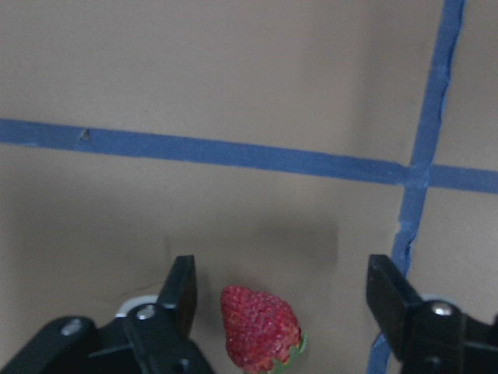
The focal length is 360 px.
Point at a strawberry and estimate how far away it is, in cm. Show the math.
Pixel: (265, 339)
Opposite edges: (226, 332), (297, 323)
Size in the image = sqrt((297 - 226)**2 + (332 - 323)**2) = 72 px
True size ~ 2.9 cm
Depth = focal length * true size / size in the image = 360 * 2.9 / 72 = 14.5 cm
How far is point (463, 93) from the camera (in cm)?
14.7
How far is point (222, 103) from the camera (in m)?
0.144
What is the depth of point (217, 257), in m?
0.156
